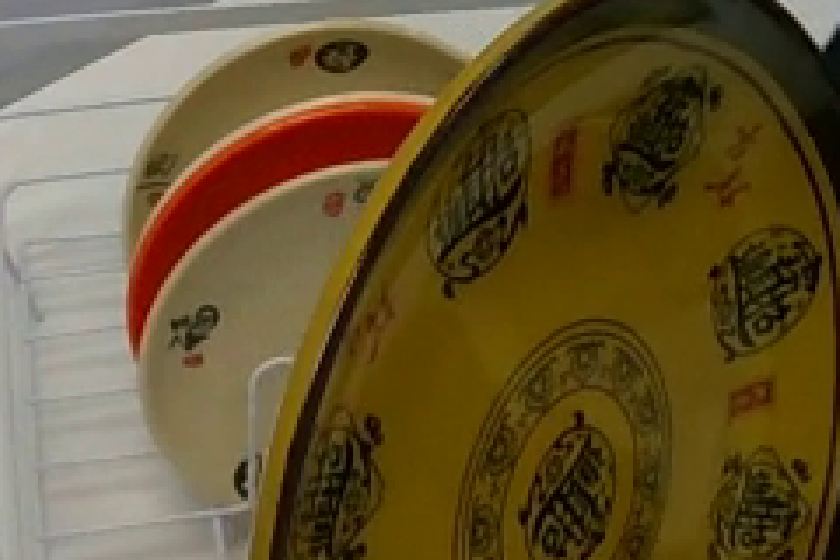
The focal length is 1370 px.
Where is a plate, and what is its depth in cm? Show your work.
Pixel: (292, 68)
Opposite edges: (130, 179), (412, 32)
Size in pixels = √((412 - 130)² + (179 - 32)²) = 318 px
True size ≈ 10.6 cm
Distance = focal length · true size / size in pixels = 1370 · 10.6 / 318 = 45.7 cm
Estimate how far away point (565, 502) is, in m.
0.204
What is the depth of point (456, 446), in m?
0.183
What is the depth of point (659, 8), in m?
0.173
